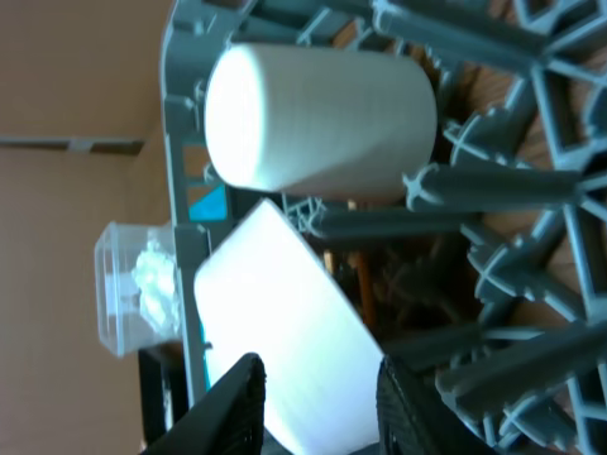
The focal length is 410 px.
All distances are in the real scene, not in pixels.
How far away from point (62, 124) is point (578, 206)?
0.912 metres

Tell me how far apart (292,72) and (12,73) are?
62.1cm

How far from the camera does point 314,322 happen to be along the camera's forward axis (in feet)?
0.446

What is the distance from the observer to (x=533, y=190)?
126 millimetres

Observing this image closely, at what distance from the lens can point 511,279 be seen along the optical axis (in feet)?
0.497

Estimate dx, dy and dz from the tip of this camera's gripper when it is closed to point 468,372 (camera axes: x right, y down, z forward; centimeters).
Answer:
(4.0, 0.3, 1.0)

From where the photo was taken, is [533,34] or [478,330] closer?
[533,34]

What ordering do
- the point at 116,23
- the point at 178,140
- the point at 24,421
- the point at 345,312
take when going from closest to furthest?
the point at 345,312 < the point at 178,140 < the point at 116,23 < the point at 24,421

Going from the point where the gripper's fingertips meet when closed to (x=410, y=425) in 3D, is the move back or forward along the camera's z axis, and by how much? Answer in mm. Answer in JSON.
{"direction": "back", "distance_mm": 27}

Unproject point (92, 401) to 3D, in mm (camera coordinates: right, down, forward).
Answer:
(-499, 413, 988)

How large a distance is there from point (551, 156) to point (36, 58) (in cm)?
63.0

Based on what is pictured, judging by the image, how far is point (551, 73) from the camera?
148 mm

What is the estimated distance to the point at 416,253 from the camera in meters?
0.219

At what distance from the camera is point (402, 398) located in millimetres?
72

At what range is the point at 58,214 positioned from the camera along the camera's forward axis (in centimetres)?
101.9

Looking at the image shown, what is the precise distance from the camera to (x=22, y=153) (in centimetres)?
99.9

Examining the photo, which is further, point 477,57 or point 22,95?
point 22,95

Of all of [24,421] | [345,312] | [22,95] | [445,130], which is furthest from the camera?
[24,421]

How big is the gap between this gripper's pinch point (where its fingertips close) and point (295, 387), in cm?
5.1

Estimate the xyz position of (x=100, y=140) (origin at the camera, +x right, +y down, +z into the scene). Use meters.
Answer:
(-0.521, -0.223, 1.071)

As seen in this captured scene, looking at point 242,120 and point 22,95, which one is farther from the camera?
point 22,95

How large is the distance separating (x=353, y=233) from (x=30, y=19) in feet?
1.651

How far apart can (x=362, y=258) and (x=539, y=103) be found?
0.386ft

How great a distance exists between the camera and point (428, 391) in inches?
2.86

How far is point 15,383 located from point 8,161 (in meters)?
0.507

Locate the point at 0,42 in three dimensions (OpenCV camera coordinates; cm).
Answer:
(-36.7, -22.5, 50.7)

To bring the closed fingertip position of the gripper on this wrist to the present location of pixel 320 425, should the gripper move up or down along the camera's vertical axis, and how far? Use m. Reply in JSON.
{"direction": "down", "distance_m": 0.033}
